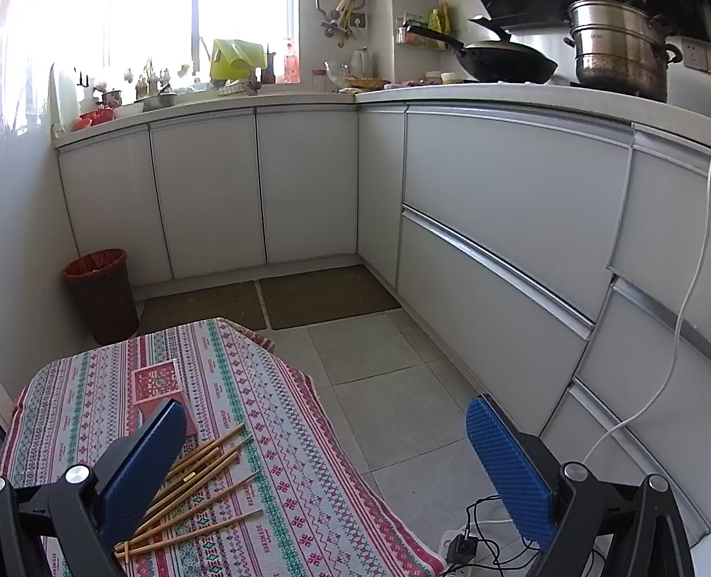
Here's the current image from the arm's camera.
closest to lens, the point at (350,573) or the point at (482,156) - The point at (350,573)
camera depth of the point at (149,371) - 44.3 centimeters
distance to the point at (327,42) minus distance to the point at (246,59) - 28.9 centimeters
